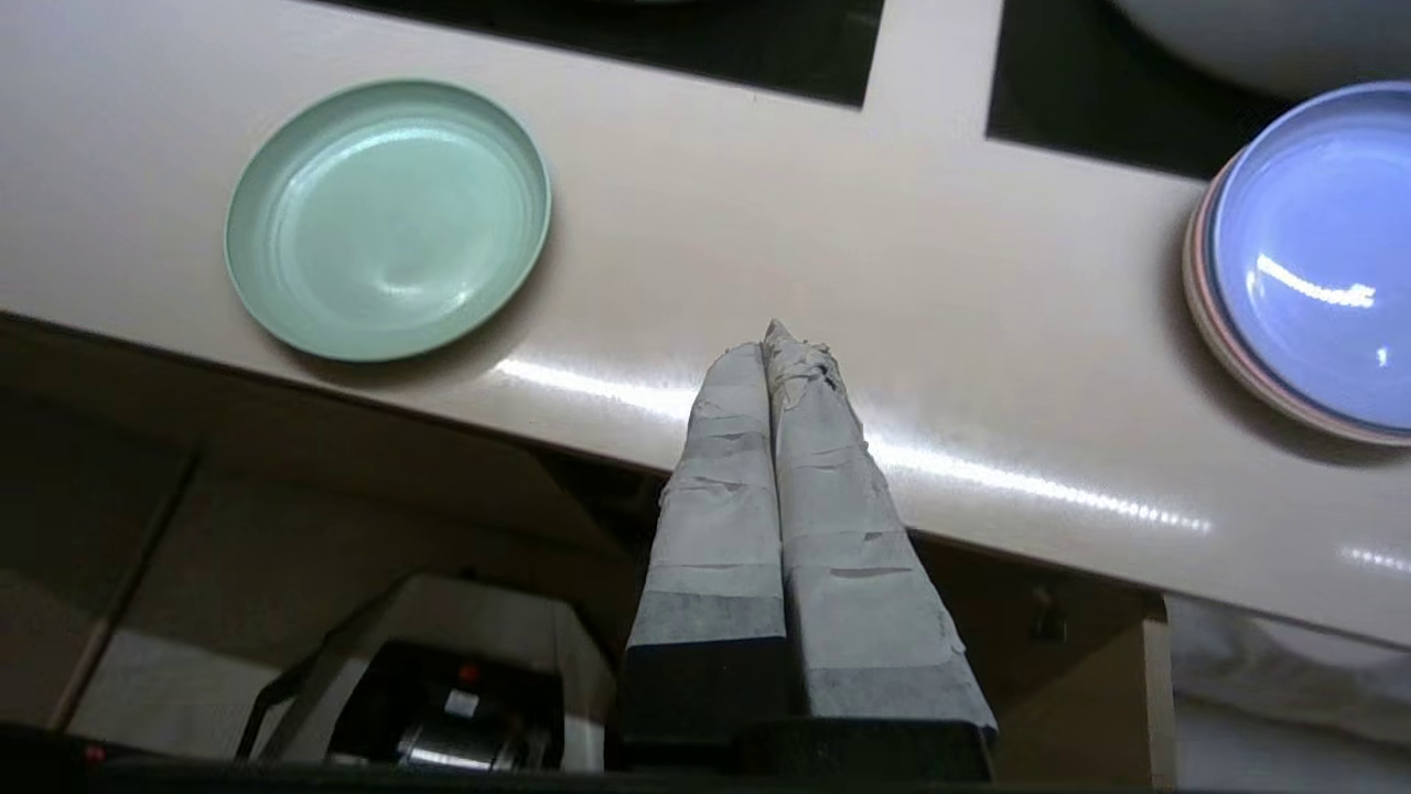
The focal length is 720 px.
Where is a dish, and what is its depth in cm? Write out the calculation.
Position in the image: (388, 217)
Opposite edges: (238, 296), (534, 147)
Apparent size = sqrt((534 - 238)^2 + (296 - 147)^2) = 331 px
True size: about 19.2 cm
Distance = focal length * true size / apparent size = 720 * 19.2 / 331 = 41.8 cm
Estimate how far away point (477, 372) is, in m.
0.410
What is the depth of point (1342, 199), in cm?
40.7
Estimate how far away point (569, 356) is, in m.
0.413
